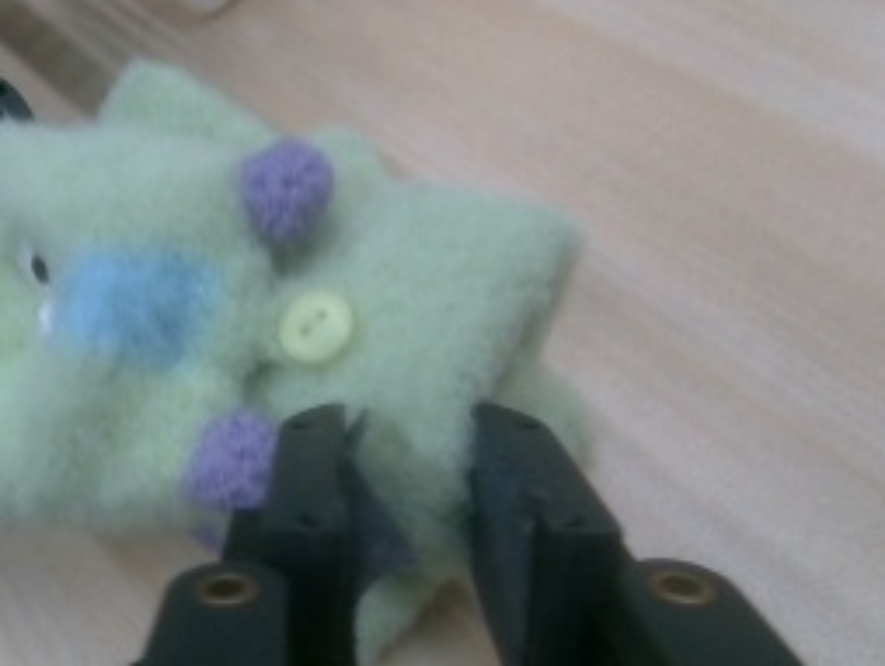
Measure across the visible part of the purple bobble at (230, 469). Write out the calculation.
Physical size ≈ 1.3 cm
Edges: (217, 510), (249, 414)
Size in the image = √((249 − 217)² + (510 − 414)²) = 101 px
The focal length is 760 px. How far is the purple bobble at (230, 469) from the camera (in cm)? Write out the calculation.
Distance from the camera = focal length × physical size ÷ size in the image = 760 × 1.3 ÷ 101 = 9.8 cm
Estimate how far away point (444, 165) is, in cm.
16.8
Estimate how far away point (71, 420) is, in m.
0.121
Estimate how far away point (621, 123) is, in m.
0.162
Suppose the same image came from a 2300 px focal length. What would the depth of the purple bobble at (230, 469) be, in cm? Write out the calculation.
Distance from the camera = focal length × physical size ÷ size in the image = 2300 × 1.3 ÷ 101 = 29.6 cm
